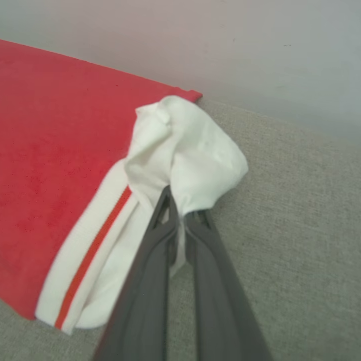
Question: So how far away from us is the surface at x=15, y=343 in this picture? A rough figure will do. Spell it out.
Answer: One hundred twenty-six millimetres.

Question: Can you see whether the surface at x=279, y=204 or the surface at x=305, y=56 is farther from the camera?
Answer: The surface at x=305, y=56.

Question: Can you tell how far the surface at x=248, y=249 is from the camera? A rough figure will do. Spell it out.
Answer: One hundred sixty-three millimetres.

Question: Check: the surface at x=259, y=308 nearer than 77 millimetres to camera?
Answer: No.

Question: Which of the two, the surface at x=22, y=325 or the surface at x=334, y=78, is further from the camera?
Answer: The surface at x=334, y=78.

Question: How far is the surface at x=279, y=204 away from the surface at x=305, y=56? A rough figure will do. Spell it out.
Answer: Two hundred sixty-two millimetres.

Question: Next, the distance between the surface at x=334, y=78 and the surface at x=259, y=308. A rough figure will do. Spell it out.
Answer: Three hundred forty-six millimetres.

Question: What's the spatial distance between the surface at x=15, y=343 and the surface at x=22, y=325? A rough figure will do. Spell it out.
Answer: Nine millimetres.

